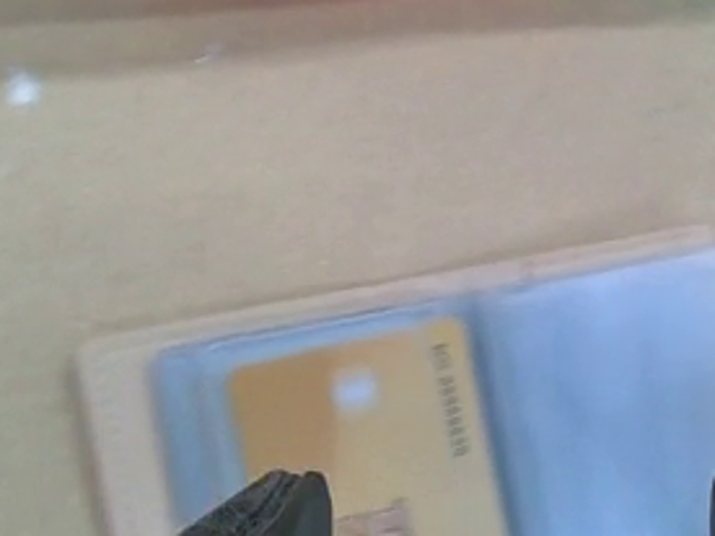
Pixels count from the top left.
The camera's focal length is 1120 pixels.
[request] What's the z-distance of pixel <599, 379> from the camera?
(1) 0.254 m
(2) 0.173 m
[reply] 1
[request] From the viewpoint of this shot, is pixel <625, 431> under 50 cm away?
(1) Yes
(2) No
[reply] 1
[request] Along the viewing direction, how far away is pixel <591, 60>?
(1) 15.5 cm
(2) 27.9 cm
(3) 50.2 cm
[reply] 2
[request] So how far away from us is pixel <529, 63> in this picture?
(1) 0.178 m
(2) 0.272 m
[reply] 2
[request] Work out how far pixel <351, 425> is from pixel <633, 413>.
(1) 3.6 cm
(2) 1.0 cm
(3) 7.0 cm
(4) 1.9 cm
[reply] 3
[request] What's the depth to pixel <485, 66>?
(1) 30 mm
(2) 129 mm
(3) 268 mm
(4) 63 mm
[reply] 3
